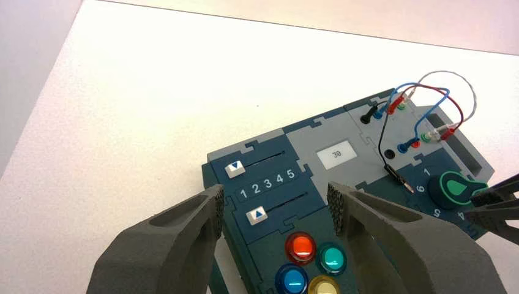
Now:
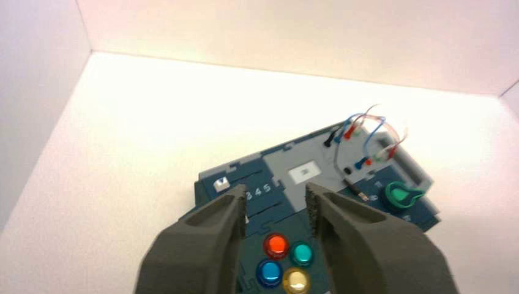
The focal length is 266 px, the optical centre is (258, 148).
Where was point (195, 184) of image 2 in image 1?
[203, 166]
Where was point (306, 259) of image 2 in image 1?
[338, 265]
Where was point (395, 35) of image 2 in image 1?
out of view
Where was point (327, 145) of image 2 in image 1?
[365, 121]
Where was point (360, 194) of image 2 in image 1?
[404, 184]
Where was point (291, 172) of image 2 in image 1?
[320, 154]
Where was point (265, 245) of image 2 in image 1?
[287, 247]
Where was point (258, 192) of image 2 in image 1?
[280, 179]
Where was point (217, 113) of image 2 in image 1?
[231, 76]
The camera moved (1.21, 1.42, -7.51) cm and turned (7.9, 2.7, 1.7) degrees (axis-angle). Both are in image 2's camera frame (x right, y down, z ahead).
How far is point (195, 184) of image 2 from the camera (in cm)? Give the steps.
Match in image 1: (203, 166)
Lens distortion: small
With the camera's turn undone = (203, 166) rotated by (-7.9, -2.7, -1.7) degrees = (190, 206)
Parallax in y = 206 - 184 = 22 px
Pixels from centre = 206 - 148 = 58 px
Depth = (focal length * move down - pixels from centre * move ahead) / parallax = (266 * 1.42 - 58 * (-7.51)) / 22 = (377.72 - (-435.58)) / 22 = 813.3 / 22 = 37.0 cm
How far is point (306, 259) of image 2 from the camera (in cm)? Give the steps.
Match in image 1: (338, 265)
Lens distortion: small
With the camera's turn undone = (338, 265) rotated by (-7.9, -2.7, -1.7) degrees = (334, 307)
Parallax in y = 307 - 259 = 48 px
Pixels from centre = 307 - 148 = 159 px
Depth = (focal length * move down - pixels from centre * move ahead) / parallax = (266 * 1.42 - 159 * (-7.51)) / 48 = (377.72 - (-1194.09)) / 48 = 1571.81 / 48 = 32.7 cm
